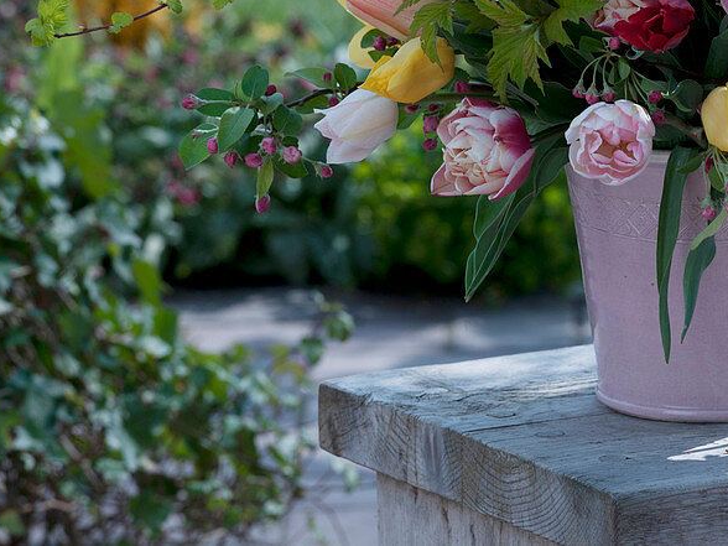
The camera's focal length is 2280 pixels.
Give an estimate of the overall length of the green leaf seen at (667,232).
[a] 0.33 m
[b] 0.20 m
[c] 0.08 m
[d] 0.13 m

[d] 0.13 m

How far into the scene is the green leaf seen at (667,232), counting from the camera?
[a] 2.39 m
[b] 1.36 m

[b] 1.36 m

